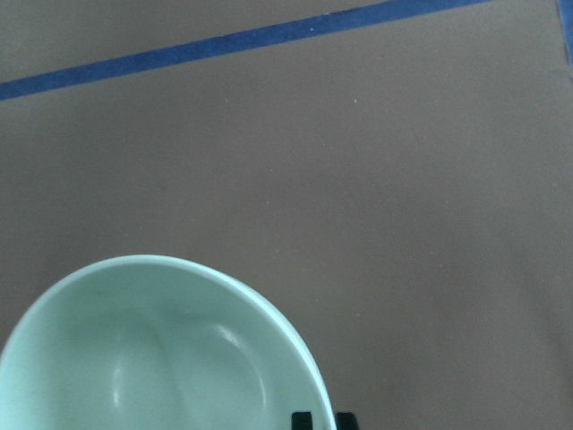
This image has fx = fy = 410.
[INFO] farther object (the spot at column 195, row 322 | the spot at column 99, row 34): The spot at column 99, row 34
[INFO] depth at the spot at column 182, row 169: 210 mm
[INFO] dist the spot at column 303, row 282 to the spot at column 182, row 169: 83 mm
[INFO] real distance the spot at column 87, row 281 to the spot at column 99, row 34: 137 mm
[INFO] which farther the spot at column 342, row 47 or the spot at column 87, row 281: The spot at column 342, row 47
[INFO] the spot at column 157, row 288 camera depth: 178 mm
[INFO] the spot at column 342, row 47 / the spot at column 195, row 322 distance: 147 mm
